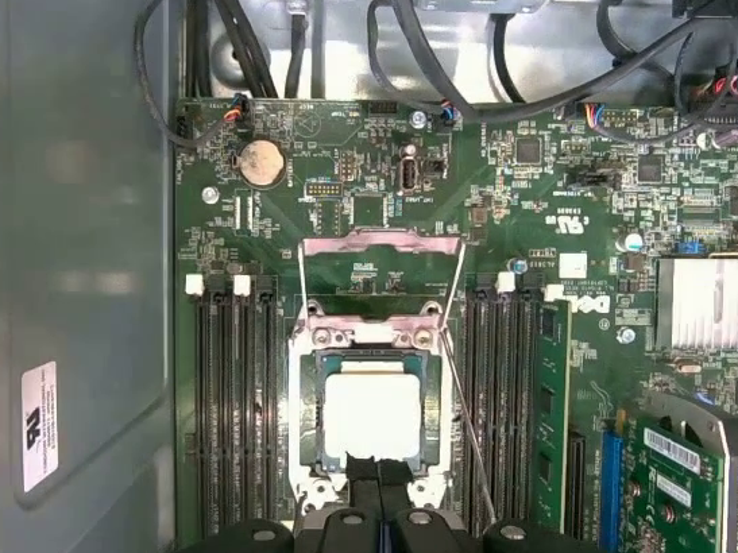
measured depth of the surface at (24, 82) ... 12 cm
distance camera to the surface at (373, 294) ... 25 cm
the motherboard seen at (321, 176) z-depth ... 25 cm
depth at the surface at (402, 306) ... 25 cm
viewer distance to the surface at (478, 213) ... 25 cm
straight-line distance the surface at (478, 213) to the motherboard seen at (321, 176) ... 7 cm
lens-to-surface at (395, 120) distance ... 25 cm
